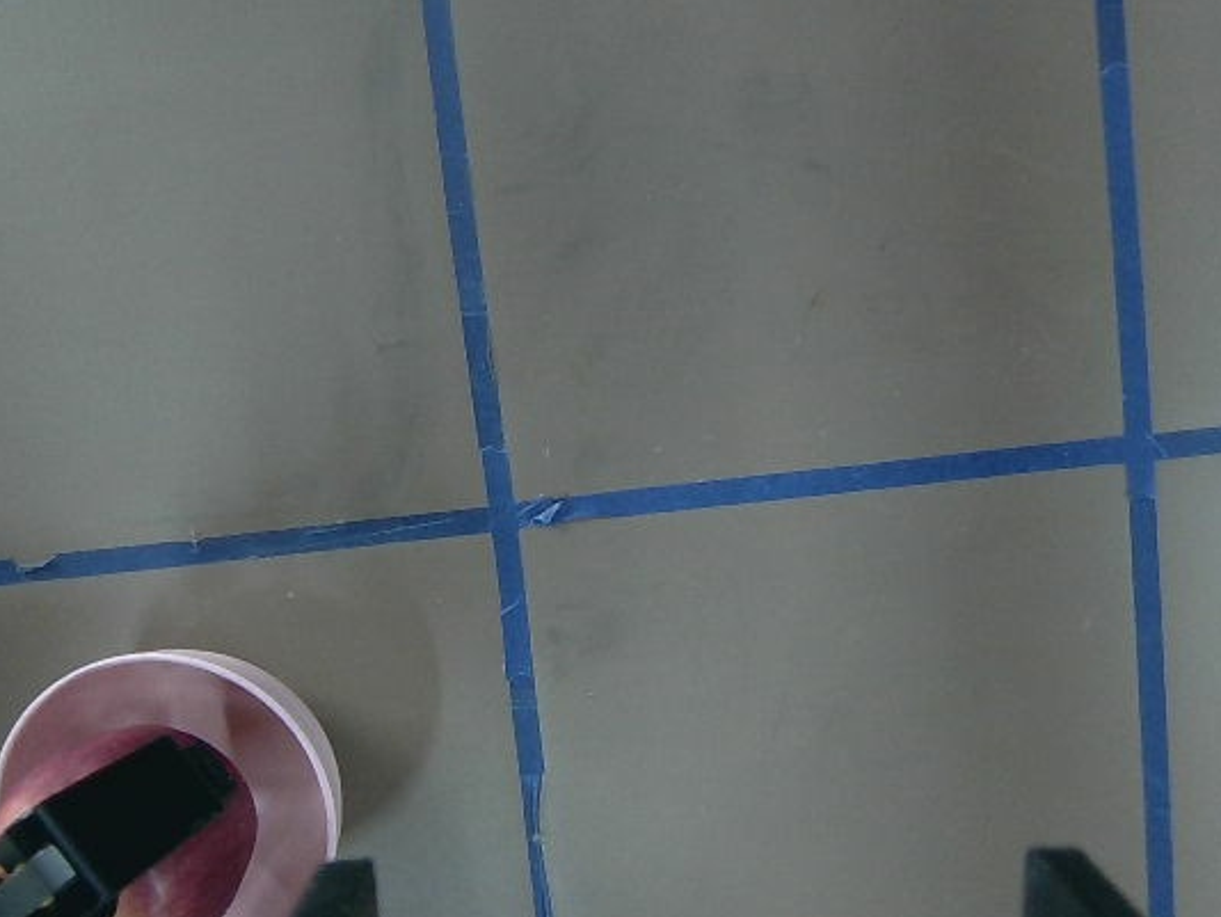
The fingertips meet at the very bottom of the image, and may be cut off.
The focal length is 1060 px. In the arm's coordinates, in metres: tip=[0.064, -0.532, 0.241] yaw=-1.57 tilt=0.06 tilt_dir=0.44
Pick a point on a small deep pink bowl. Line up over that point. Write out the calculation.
Small deep pink bowl: pixel (216, 698)
Going straight down, the gripper lands at: (670, 620)
Offset right in the image: about -0.168 m
Offset up in the image: about -0.025 m
Image right, in the arm's axes = (cos(yaw), sin(yaw)) = (cos(-1.57), sin(-1.57)) = (0.001, -1.000)
Image up, in the arm's axes = (-sin(yaw), cos(yaw)) = (1.000, 0.001)
Move = offset right * image right + offset up * image up = -0.168 * (0.001, -1.000) + (-0.025) * (1.000, 0.001) = (-0.025, 0.168) m
Goal = tip + move = (0.064, -0.532) + (-0.025, 0.168) = (0.039, -0.364) m
Distance to move = sqrt((-0.025)^2 + 0.168^2) = 0.170 m
Lined up before moving (within 0.02 m)? 0.170 >= 0.02, so no
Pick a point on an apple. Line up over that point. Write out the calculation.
Apple: pixel (181, 895)
Going straight down, the gripper lands at: (670, 620)
Offset right in the image: about -0.150 m
Offset up in the image: about -0.068 m
Image right, in the arm's axes = (cos(yaw), sin(yaw)) = (cos(-1.57), sin(-1.57)) = (0.001, -1.000)
Image up, in the arm's axes = (-sin(yaw), cos(yaw)) = (1.000, 0.001)
Move = offset right * image right + offset up * image up = -0.150 * (0.001, -1.000) + (-0.068) * (1.000, 0.001) = (-0.068, 0.150) m
Goal = tip + move = (0.064, -0.532) + (-0.068, 0.150) = (-0.004, -0.382) m
Distance to move = sqrt((-0.068)^2 + 0.150^2) = 0.165 m
Lined up before moving (within 0.02 m)? 0.165 >= 0.02, so no
